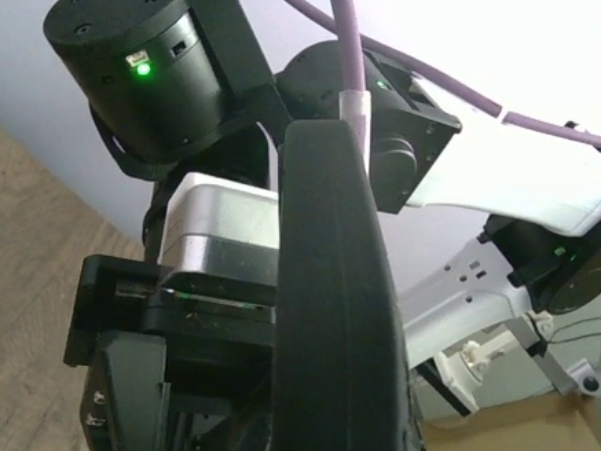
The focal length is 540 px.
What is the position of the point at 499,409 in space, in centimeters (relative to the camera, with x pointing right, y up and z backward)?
(131.3, -120.8, -343.5)

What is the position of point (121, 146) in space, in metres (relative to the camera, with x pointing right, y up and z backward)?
(-0.076, 0.033, -0.233)

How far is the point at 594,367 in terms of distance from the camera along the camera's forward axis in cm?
84.6

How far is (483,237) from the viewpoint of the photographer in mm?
446

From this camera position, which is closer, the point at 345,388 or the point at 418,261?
the point at 345,388

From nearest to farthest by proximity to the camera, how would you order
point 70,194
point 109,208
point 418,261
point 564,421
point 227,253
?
point 227,253 < point 70,194 < point 109,208 < point 418,261 < point 564,421

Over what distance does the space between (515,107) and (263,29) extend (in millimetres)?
337

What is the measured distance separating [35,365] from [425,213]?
1.748 feet

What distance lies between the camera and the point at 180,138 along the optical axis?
223mm

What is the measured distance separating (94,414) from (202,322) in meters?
0.056

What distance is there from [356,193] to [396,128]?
0.572ft

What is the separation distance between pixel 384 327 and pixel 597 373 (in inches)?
36.54

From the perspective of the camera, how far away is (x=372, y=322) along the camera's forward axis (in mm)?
66

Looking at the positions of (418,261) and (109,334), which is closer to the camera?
(109,334)

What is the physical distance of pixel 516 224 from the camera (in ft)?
1.407

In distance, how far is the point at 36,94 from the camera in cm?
66.3

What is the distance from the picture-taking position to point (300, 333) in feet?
0.219

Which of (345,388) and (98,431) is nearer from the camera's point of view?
(345,388)

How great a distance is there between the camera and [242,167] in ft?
0.846

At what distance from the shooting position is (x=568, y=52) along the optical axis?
2.201 ft

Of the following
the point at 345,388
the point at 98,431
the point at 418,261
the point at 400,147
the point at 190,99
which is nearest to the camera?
the point at 345,388

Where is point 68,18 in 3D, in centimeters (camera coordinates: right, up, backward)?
(-8.8, 7.8, -20.9)

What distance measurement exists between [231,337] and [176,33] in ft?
0.366
